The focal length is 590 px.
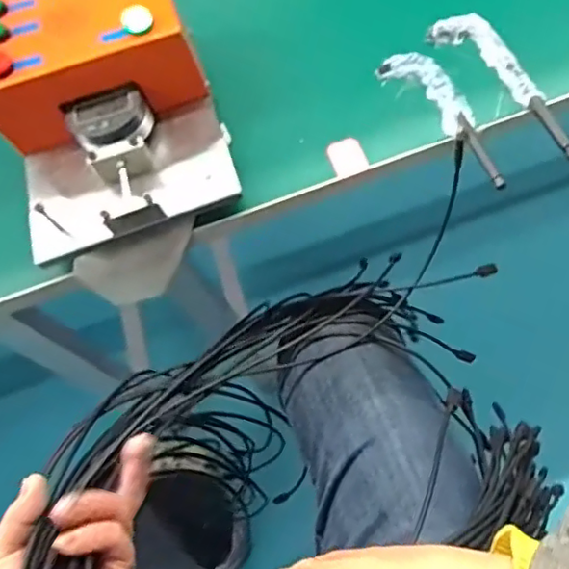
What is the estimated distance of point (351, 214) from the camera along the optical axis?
1224mm

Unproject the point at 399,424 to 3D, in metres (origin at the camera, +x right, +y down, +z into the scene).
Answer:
(0.099, 0.115, 0.491)

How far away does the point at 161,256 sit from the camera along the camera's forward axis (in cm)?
46.8

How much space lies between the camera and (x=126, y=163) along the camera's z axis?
0.457 m

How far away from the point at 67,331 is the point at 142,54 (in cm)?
86.7

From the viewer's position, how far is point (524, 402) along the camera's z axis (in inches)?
67.83

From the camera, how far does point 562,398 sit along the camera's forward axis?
168.4cm

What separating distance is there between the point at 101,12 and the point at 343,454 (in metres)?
0.400

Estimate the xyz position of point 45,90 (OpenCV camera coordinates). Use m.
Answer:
(-0.167, -0.143, 0.456)

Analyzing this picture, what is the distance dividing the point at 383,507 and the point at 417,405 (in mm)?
84

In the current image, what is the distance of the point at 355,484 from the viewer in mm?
493

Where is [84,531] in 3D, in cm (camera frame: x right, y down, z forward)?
(-11.0, 14.2, 38.4)

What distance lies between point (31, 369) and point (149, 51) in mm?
986

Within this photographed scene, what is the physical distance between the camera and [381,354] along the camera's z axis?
52.8 cm

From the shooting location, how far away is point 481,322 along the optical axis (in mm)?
1688

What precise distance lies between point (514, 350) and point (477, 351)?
0.367 feet

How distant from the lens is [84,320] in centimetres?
121.3

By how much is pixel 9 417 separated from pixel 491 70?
1.229 metres

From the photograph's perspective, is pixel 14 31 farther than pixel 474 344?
No
